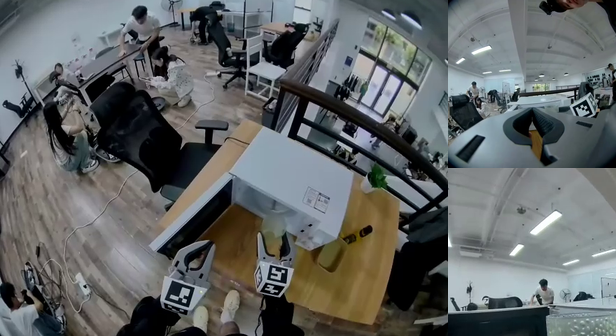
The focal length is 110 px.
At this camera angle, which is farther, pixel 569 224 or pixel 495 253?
pixel 495 253

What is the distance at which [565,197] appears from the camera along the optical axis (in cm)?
351.3

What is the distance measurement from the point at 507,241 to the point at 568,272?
487.1 cm

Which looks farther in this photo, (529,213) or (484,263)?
(484,263)

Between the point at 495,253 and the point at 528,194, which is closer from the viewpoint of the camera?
the point at 528,194

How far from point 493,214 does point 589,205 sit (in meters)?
3.277

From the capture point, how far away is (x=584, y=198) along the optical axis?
3.352m

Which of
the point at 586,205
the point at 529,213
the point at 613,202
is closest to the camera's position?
the point at 613,202

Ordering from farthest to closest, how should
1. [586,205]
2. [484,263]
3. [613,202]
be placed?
1. [484,263]
2. [586,205]
3. [613,202]

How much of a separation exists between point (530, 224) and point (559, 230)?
1.318 meters

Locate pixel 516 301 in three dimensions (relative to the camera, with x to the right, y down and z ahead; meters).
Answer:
(-0.212, 0.561, 1.300)

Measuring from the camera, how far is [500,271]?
22.358 ft

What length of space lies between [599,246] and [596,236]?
4.277 ft

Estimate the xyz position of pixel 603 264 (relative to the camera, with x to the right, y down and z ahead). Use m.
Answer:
(4.435, 0.575, 6.002)

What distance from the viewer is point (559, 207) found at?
3.975 meters

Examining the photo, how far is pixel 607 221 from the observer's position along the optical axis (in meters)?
3.974

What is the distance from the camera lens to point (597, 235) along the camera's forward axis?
500.7cm

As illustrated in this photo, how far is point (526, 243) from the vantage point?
6.775 meters

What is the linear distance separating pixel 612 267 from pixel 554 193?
17.346 feet

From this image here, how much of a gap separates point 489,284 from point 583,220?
5761 millimetres

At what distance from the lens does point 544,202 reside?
3901 millimetres

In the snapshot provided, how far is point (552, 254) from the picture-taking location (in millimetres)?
7918

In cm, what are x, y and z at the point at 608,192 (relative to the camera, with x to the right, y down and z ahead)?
(82.3, -81.7, 113.3)
